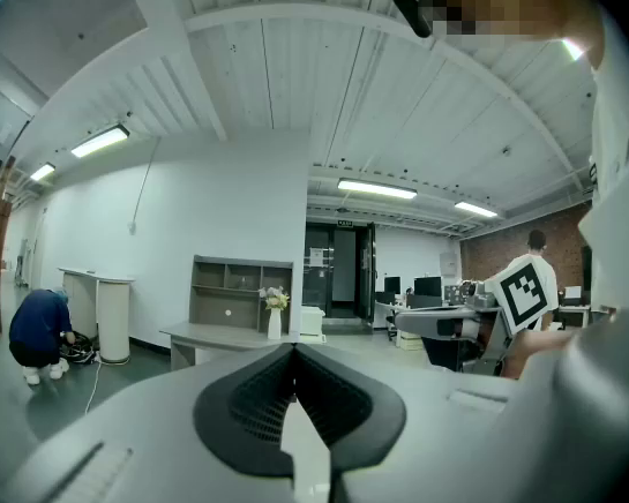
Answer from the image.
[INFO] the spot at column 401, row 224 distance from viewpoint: 419cm
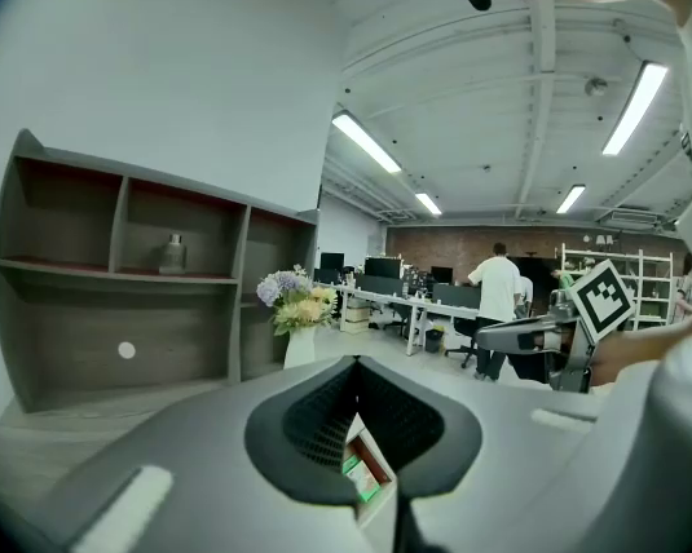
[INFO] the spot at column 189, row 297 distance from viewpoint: 48cm
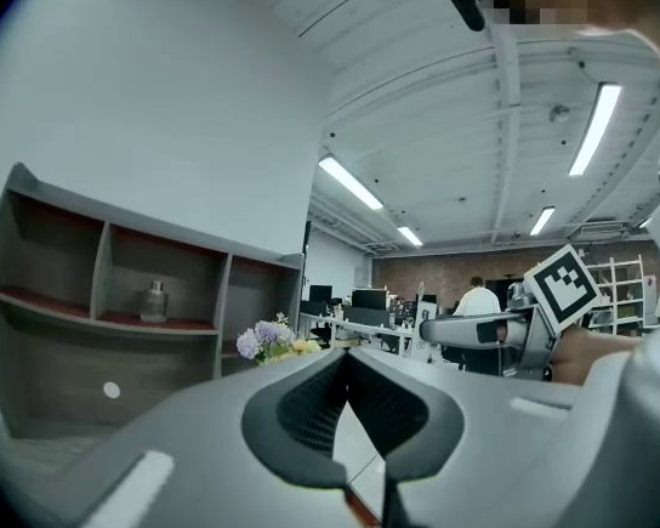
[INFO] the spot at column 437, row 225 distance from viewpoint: 363cm
